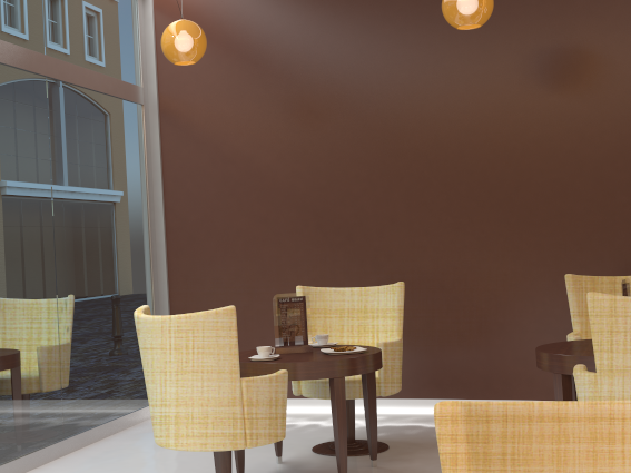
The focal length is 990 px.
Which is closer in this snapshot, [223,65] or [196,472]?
[196,472]

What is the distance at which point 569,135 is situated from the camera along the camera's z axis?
23.1 ft

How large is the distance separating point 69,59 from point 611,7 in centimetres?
374

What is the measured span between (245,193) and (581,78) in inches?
104

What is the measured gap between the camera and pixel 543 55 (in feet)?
23.3

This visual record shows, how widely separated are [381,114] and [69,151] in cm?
237

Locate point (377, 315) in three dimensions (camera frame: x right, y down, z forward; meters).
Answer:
(0.40, 0.51, 6.48)

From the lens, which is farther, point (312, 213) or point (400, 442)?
point (312, 213)

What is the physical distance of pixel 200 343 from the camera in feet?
14.8

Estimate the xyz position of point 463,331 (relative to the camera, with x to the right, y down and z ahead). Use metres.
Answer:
(1.07, 0.69, 7.34)

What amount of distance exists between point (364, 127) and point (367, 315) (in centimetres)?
169

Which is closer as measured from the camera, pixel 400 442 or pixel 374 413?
pixel 374 413

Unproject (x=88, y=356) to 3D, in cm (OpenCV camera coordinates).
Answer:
(-157, 84, 677)

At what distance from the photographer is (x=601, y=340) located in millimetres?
4146

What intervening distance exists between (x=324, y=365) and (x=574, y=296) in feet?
5.94

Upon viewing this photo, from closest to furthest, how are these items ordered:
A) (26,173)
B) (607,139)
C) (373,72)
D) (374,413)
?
(374,413), (26,173), (607,139), (373,72)

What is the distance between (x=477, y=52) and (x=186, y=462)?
11.7 feet

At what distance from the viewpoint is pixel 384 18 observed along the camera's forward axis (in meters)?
7.51

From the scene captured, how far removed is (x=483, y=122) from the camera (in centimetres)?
727

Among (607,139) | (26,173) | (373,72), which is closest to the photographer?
(26,173)

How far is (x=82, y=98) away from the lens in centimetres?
690

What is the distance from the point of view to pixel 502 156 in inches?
285

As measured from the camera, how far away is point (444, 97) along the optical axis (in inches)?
290
